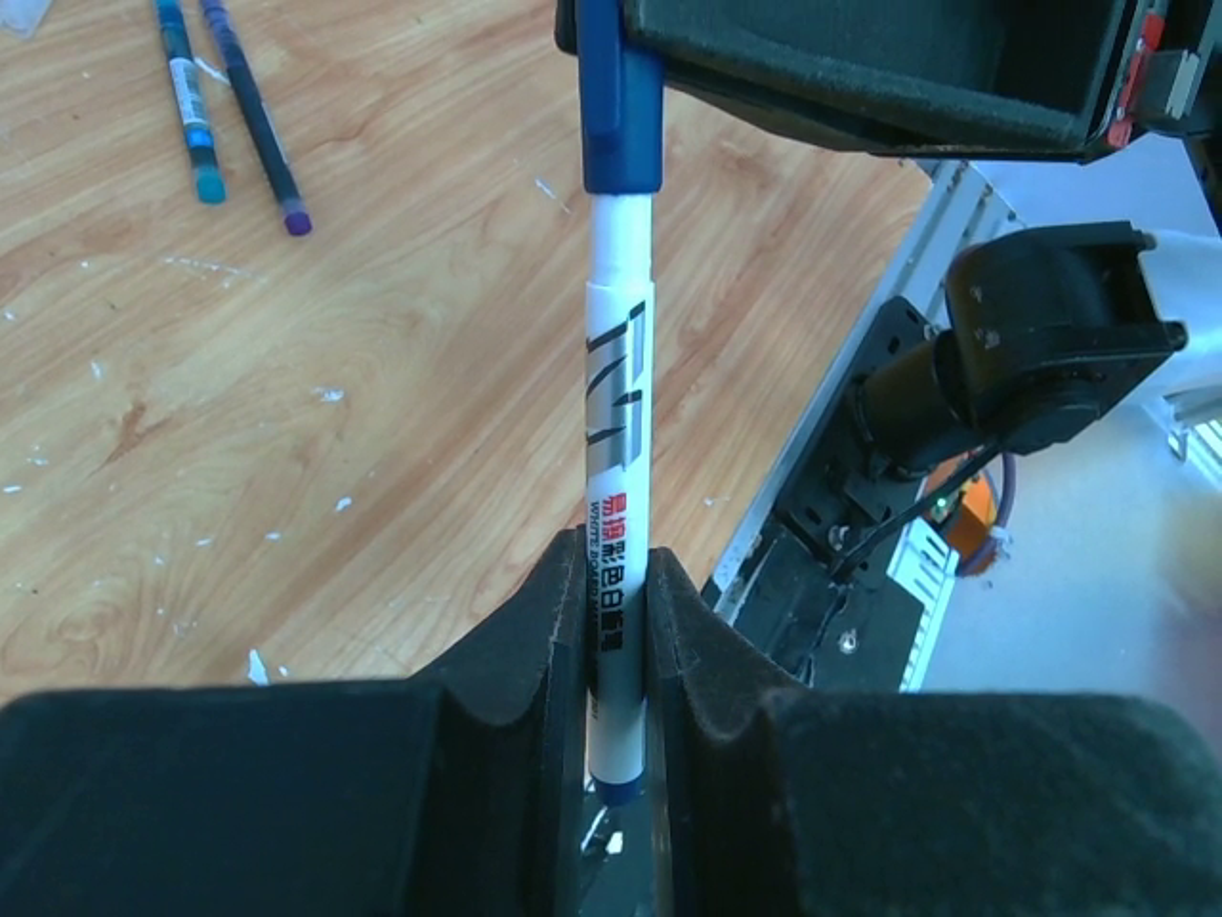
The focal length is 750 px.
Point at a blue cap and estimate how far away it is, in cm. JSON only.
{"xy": [617, 75], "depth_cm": 9.2}
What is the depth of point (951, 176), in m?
0.582
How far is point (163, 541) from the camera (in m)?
0.239
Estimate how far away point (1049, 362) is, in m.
0.292
